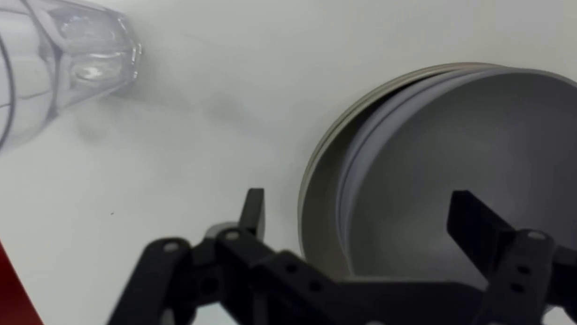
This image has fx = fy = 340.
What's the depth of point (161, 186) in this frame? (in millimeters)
308
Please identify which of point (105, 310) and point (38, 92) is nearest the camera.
point (38, 92)
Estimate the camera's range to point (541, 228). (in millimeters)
267
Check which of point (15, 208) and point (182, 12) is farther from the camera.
point (15, 208)
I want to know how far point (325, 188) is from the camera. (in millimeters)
279
